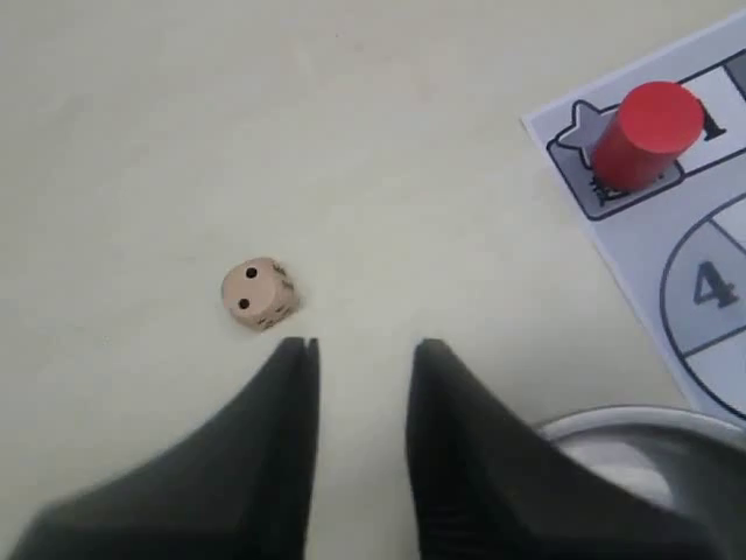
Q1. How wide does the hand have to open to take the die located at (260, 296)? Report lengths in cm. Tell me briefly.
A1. The span of the die located at (260, 296) from edge to edge is 3.4 cm.

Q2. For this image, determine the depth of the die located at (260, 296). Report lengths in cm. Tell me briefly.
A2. The camera is separated from the die located at (260, 296) by 28.3 cm.

